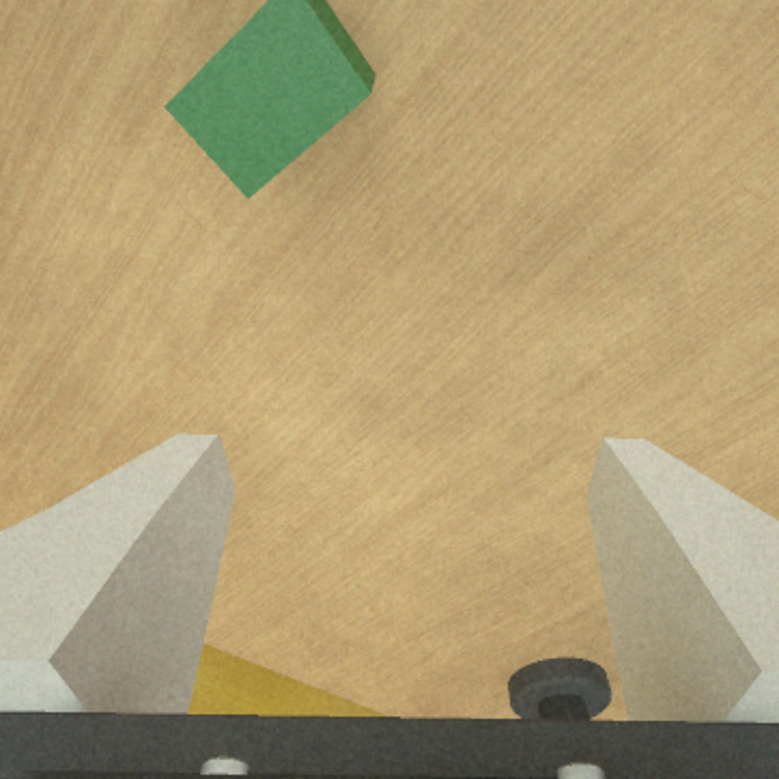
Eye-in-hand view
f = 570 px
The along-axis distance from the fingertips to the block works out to 13 centimetres.
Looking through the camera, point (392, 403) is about 31 centimetres away.
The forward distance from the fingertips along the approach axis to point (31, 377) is 17 centimetres.
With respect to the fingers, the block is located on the left.
